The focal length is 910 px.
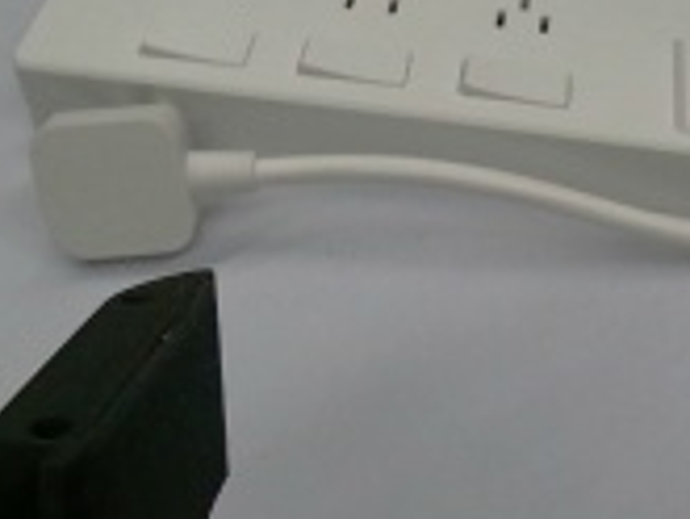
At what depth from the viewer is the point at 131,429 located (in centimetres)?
8.0

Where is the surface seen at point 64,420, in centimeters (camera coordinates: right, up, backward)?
(-2.3, -1.3, -7.7)

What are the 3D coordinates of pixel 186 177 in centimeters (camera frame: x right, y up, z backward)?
(-3.8, 2.0, -23.1)

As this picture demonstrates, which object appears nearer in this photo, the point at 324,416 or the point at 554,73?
the point at 324,416

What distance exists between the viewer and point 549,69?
0.824 feet

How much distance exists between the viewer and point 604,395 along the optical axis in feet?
0.702

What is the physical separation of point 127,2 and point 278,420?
0.134 meters

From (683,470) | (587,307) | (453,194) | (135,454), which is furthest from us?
(453,194)

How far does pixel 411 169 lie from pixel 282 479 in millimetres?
82

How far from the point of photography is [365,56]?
0.838 feet

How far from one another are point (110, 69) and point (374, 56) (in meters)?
0.071

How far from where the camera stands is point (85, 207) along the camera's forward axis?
0.768ft

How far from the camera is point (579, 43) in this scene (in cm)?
25.7

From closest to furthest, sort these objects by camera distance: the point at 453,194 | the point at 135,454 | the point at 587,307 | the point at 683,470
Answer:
the point at 135,454, the point at 683,470, the point at 587,307, the point at 453,194

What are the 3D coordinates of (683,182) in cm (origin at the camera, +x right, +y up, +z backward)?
(9.1, 2.1, -23.8)

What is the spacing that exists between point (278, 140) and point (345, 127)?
0.021 m

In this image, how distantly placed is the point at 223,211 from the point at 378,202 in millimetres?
43

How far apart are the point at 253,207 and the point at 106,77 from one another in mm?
52

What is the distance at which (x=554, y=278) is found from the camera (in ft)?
0.778

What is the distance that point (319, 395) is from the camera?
8.70 inches

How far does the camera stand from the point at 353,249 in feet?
0.812

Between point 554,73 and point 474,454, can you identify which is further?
point 554,73

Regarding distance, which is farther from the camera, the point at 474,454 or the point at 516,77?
the point at 516,77
